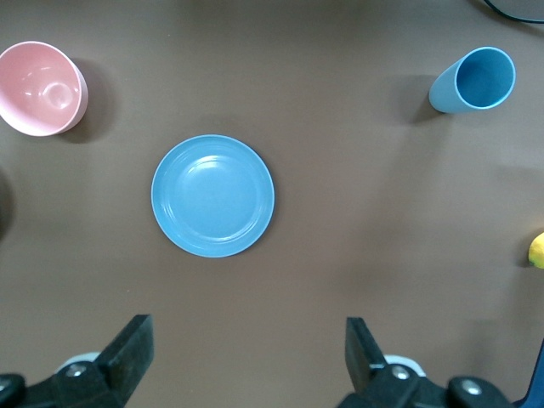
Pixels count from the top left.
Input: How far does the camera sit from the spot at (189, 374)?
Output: Somewhere near 23.4 in.
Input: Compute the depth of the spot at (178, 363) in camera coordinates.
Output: The camera is 23.3 in from the spot at (178, 363).
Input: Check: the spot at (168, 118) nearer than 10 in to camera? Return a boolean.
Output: False
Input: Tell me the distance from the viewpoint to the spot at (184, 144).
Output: It's roughly 20.7 in from the lens.
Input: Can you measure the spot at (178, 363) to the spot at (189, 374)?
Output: Close to 1.1 in.
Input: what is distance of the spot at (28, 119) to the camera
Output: Roughly 20.2 in from the viewpoint.
